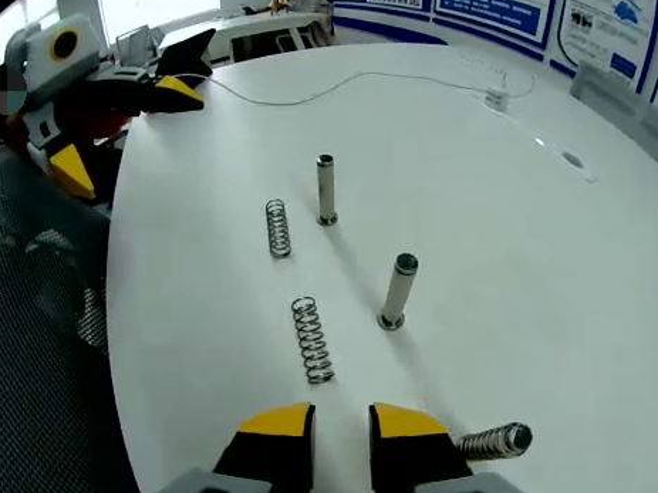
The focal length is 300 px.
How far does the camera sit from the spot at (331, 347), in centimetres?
17.1 cm.
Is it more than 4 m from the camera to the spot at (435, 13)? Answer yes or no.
No.
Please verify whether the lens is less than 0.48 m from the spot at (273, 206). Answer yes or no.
Yes.
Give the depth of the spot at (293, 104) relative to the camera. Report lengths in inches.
16.0 in.
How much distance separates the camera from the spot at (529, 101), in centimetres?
49.9 cm.
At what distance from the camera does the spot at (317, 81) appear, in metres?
0.481 m.
